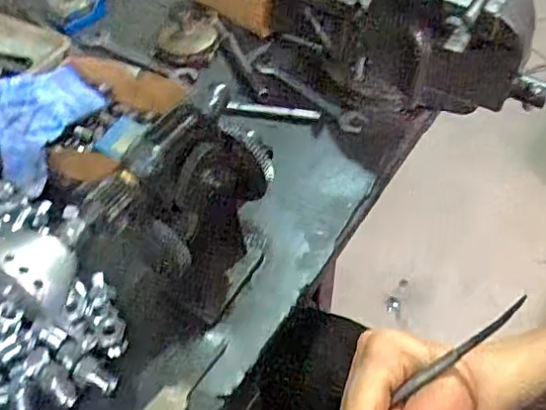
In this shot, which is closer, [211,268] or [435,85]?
[211,268]

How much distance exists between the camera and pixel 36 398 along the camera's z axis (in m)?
0.43

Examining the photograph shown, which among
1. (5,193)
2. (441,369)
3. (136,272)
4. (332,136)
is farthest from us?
(332,136)

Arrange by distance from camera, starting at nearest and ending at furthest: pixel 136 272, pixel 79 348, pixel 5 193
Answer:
pixel 79 348 < pixel 136 272 < pixel 5 193

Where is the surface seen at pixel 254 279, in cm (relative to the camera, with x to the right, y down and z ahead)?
(-1.5, 6.5, 50.5)

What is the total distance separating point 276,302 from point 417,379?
22.4 cm

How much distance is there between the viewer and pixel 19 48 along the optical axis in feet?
2.18

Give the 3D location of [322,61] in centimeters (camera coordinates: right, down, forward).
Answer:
(6.1, -17.3, 67.4)

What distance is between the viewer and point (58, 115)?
594 millimetres

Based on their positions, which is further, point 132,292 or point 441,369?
point 132,292

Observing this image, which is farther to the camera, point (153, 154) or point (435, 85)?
point (435, 85)

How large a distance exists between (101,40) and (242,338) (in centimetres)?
45.9

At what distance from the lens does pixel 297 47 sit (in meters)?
0.72

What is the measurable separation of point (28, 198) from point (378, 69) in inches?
15.64

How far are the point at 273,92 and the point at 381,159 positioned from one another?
0.514ft

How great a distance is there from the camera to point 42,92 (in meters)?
0.60

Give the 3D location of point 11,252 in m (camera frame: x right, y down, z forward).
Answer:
(-0.133, 0.023, 0.300)

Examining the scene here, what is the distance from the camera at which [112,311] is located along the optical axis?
0.46 meters

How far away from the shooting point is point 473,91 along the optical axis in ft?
2.09

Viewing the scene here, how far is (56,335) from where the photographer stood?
0.46 meters

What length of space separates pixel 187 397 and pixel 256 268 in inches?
4.96

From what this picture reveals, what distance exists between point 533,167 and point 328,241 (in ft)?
4.95

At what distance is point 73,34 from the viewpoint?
0.75 metres
